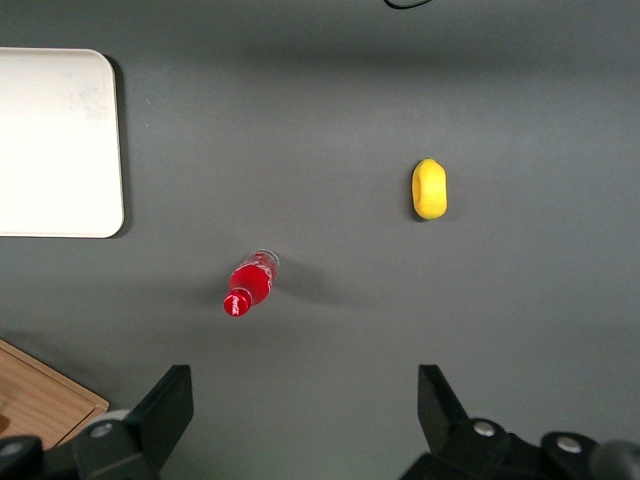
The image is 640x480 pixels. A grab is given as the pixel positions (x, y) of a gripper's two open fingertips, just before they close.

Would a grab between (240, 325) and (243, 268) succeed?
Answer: Yes

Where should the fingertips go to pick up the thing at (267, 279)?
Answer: [[213, 295], [269, 306]]

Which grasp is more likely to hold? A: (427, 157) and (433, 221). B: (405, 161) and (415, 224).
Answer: A

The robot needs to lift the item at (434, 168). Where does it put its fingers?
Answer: [[406, 190], [448, 188]]

